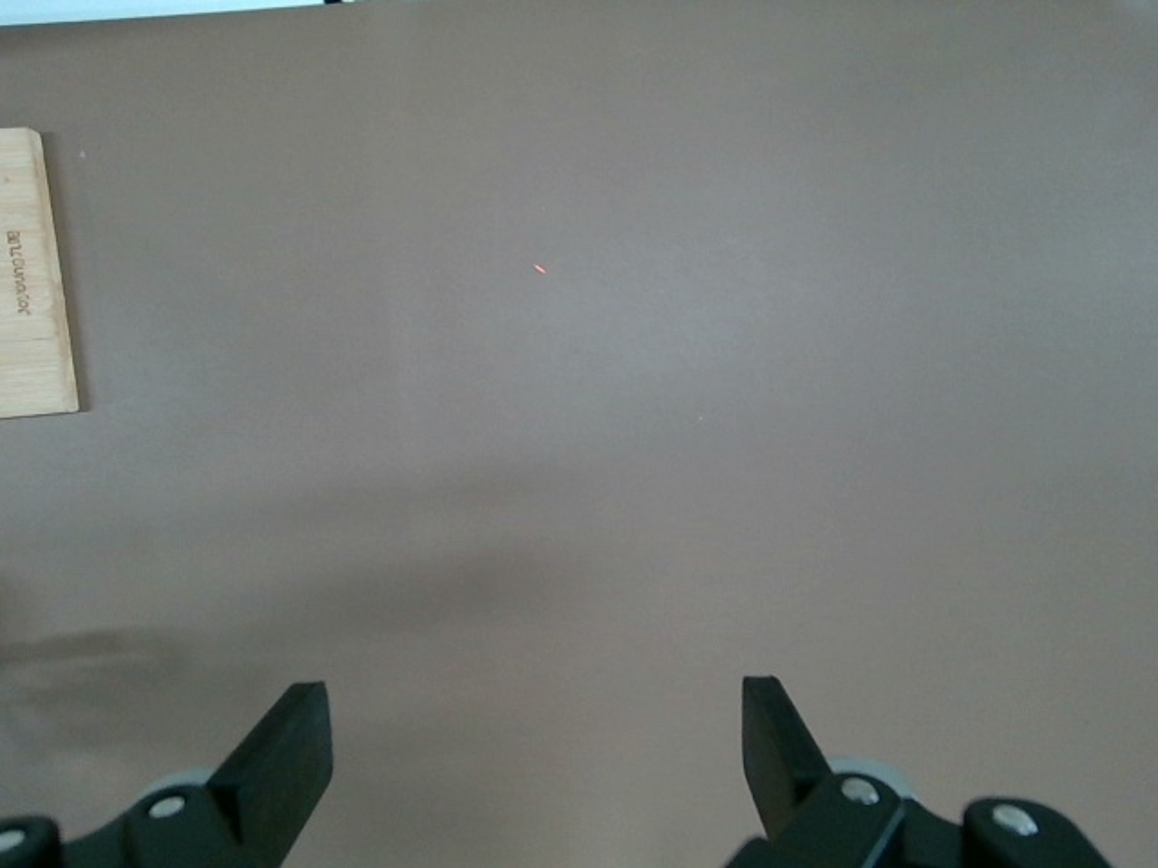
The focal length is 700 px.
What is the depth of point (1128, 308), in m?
0.644
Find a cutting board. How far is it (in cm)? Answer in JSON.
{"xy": [38, 380], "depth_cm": 59.9}
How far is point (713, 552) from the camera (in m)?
0.647
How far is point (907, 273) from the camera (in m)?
0.635
